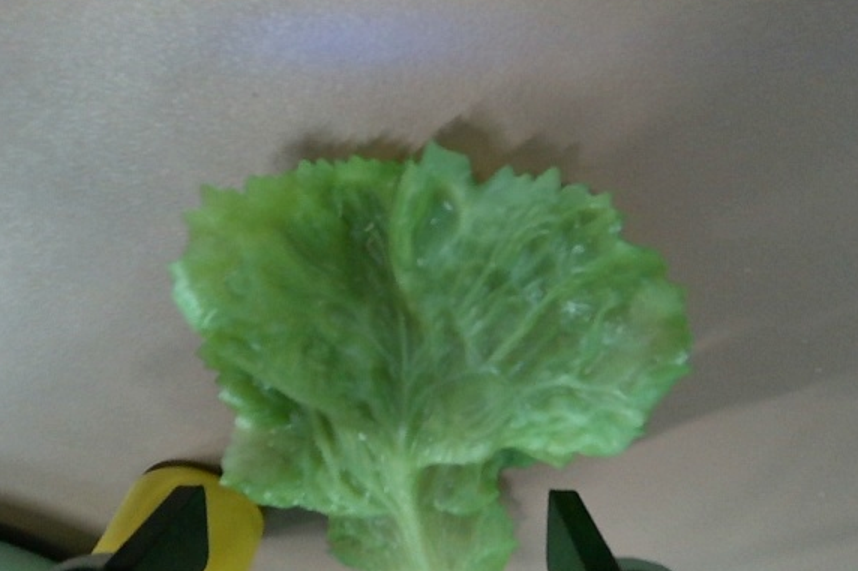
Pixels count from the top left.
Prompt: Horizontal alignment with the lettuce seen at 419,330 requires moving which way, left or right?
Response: Right

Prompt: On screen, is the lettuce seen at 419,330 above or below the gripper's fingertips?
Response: Above

